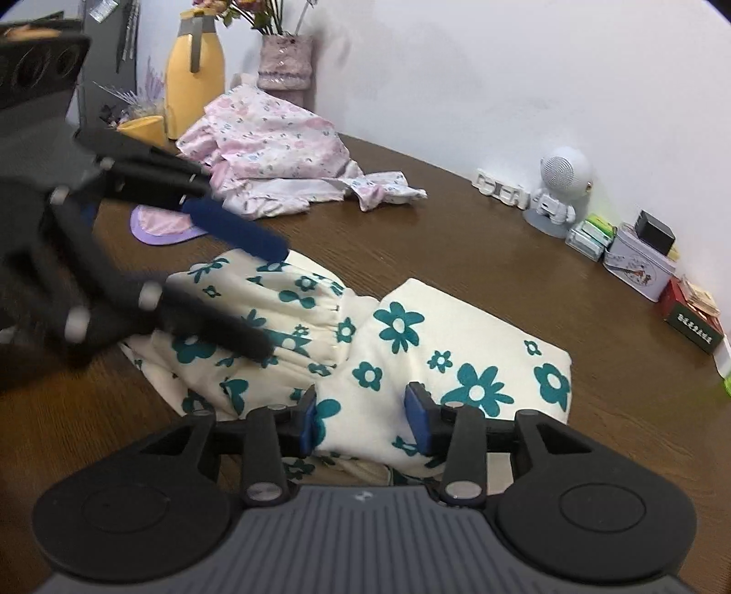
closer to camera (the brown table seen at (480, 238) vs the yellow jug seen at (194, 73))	the brown table
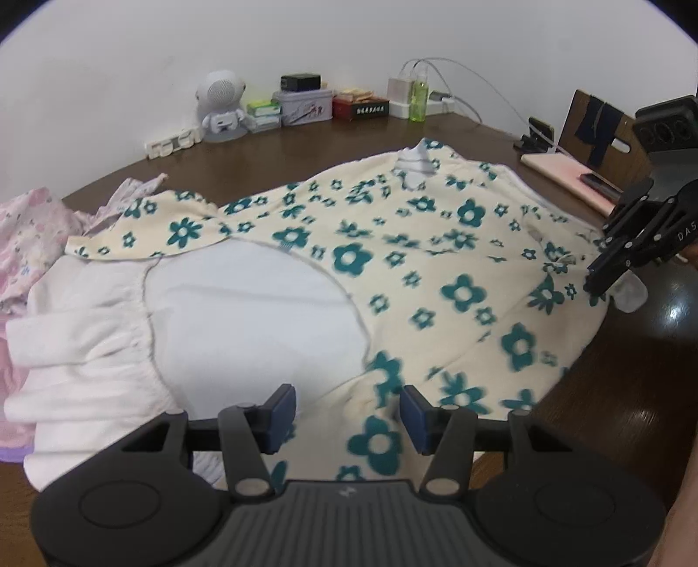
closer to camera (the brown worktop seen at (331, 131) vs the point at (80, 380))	the point at (80, 380)
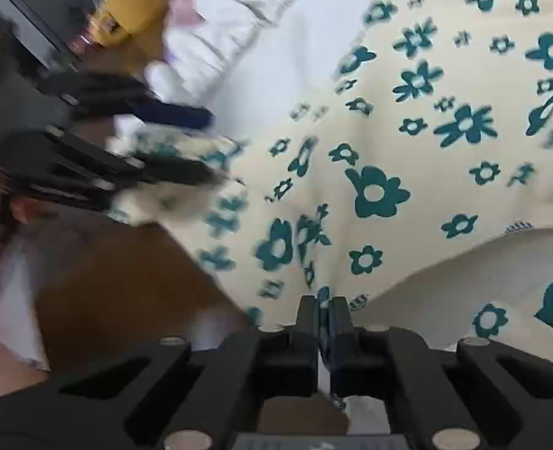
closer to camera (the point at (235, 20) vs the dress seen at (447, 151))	the dress seen at (447, 151)
